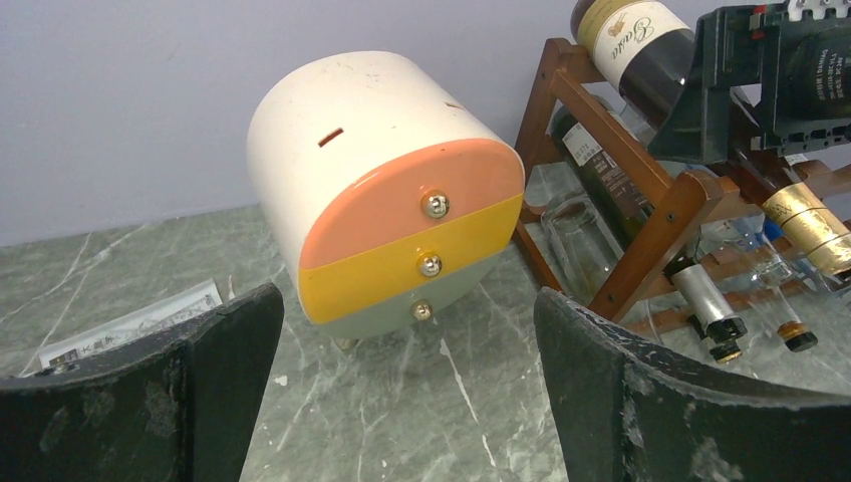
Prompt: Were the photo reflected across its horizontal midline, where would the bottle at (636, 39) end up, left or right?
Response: right

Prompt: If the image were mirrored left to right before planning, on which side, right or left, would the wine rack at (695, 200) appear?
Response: left

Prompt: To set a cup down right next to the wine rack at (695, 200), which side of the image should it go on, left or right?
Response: right

